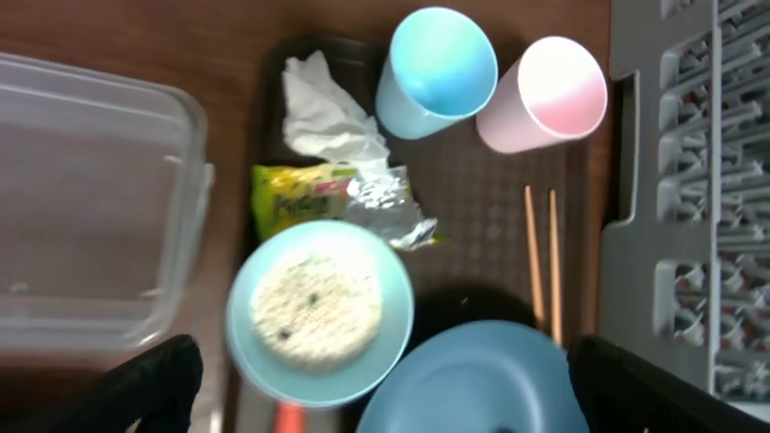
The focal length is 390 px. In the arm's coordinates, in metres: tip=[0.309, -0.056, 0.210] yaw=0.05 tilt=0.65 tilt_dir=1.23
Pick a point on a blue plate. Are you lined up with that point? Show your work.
Blue plate: at (311, 390)
Going straight down, the gripper lands at: (309, 299)
Gap right in the picture ≈ 0.001 m
Gap up in the picture ≈ -0.058 m
Picture right, in the arm's axes = (cos(yaw), sin(yaw)) = (cos(0.05), sin(0.05)) = (0.999, 0.050)
Picture up, in the arm's axes = (-sin(yaw), cos(yaw)) = (-0.050, 0.999)
Move = gap right * picture right + gap up * picture up = 0.001 * (0.999, 0.050) + (-0.058) * (-0.050, 0.999) = (0.004, -0.058) m
New position = tip + move = (0.309, -0.056) + (0.004, -0.058) = (0.313, -0.114) m
Length of the move = sqrt(0.004^2 + (-0.058)^2) = 0.058 m
Lined up (within 0.02 m)? 0.058 >= 0.02, so no
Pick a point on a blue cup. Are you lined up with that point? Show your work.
Blue cup: at (439, 71)
Going straight down, the gripper lands at: (309, 299)
Gap right in the picture ≈ 0.093 m
Gap up in the picture ≈ 0.178 m
Picture right, in the arm's axes = (cos(yaw), sin(yaw)) = (cos(0.05), sin(0.05)) = (0.999, 0.050)
Picture up, in the arm's axes = (-sin(yaw), cos(yaw)) = (-0.050, 0.999)
Move = gap right * picture right + gap up * picture up = 0.093 * (0.999, 0.050) + 0.178 * (-0.050, 0.999) = (0.084, 0.182) m
New position = tip + move = (0.309, -0.056) + (0.084, 0.182) = (0.393, 0.126) m
Length of the move = sqrt(0.084^2 + 0.182^2) = 0.200 m
Lined up (within 0.02 m)? 0.200 >= 0.02, so no
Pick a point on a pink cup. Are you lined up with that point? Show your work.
Pink cup: at (544, 110)
Going straight down, the gripper lands at: (309, 299)
Gap right in the picture ≈ 0.186 m
Gap up in the picture ≈ 0.156 m
Picture right, in the arm's axes = (cos(yaw), sin(yaw)) = (cos(0.05), sin(0.05)) = (0.999, 0.050)
Picture up, in the arm's axes = (-sin(yaw), cos(yaw)) = (-0.050, 0.999)
Move = gap right * picture right + gap up * picture up = 0.186 * (0.999, 0.050) + 0.156 * (-0.050, 0.999) = (0.178, 0.165) m
New position = tip + move = (0.309, -0.056) + (0.178, 0.165) = (0.487, 0.109) m
Length of the move = sqrt(0.178^2 + 0.165^2) = 0.243 m
Lined up (within 0.02 m)? 0.243 >= 0.02, so no
